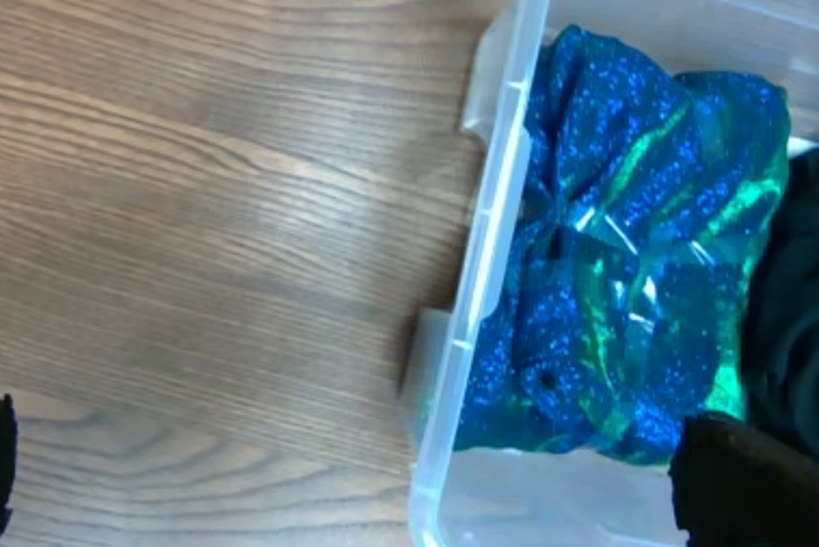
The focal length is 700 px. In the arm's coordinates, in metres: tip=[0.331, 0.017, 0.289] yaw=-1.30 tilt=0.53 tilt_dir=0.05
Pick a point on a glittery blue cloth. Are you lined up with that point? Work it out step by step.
Glittery blue cloth: pixel (658, 171)
Where the gripper would land: (279, 277)
Offset right in the picture ≈ 0.183 m
Offset up in the picture ≈ 0.057 m
Picture right, in the arm's axes = (cos(yaw), sin(yaw)) = (cos(-1.30), sin(-1.30)) = (0.267, -0.964)
Picture up, in the arm's axes = (-sin(yaw), cos(yaw)) = (0.964, 0.267)
Move = offset right · picture right + offset up · picture up = 0.183 · (0.267, -0.964) + 0.057 · (0.964, 0.267) = (0.104, -0.161) m
New position = tip + move = (0.331, 0.017) + (0.104, -0.161) = (0.435, -0.144) m
Length of the move = √(0.104² + (-0.161)²) = 0.192 m
Lined up (within 0.02 m)? 0.192 ≥ 0.02, so no
